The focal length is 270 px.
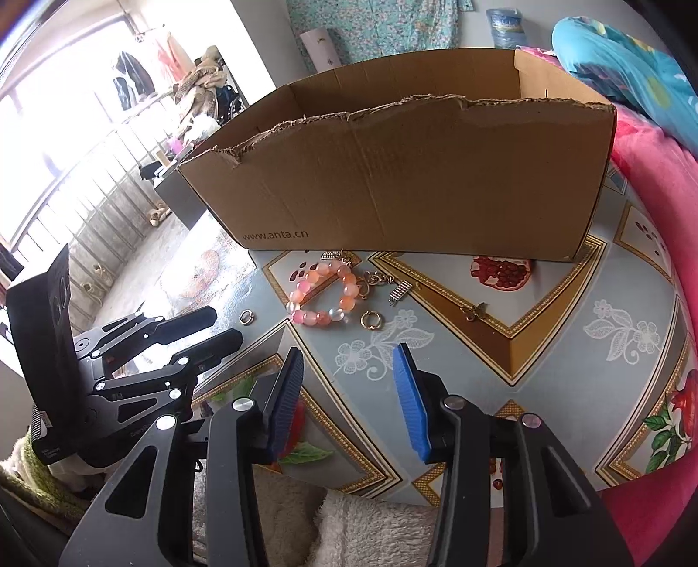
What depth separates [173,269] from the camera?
305 millimetres

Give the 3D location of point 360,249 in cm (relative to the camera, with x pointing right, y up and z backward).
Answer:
(1.1, 3.0, -20.8)

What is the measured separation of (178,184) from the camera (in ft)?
4.091

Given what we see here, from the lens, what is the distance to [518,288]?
0.147m

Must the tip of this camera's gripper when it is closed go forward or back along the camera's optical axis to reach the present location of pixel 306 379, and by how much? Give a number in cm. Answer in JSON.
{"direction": "forward", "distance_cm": 3.3}

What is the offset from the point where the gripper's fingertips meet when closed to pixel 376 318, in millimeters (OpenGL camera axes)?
(19, 17, -42)

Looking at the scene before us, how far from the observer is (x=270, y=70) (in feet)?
4.281

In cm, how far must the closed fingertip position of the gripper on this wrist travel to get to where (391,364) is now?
3.4

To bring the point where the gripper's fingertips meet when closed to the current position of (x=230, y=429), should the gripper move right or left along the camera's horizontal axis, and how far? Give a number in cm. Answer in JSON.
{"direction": "left", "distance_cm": 3.3}

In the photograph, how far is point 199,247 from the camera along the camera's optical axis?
308 millimetres

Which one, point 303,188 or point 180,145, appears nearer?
point 303,188

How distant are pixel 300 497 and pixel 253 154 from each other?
0.222m

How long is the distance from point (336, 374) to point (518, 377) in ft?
0.351

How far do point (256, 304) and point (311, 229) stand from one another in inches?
3.03

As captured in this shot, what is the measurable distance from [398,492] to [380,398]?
5.5 cm

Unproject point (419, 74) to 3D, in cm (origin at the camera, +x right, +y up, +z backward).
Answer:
(8.7, 25.3, -23.3)

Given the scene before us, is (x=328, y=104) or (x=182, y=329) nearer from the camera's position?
(x=182, y=329)

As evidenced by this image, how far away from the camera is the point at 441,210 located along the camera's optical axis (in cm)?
15.0

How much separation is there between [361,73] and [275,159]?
22.3 cm

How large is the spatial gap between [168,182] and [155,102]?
153.9cm

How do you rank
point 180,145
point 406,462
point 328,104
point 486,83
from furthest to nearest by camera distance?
point 180,145 → point 328,104 → point 486,83 → point 406,462

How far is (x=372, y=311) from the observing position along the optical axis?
0.174 meters

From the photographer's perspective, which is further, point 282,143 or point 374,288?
point 374,288

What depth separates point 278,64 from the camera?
1348 mm

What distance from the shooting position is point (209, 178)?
0.181 m

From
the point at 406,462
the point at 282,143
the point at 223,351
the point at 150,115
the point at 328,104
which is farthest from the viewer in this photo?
the point at 150,115

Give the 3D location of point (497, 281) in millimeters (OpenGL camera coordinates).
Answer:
(99, 4, -156)
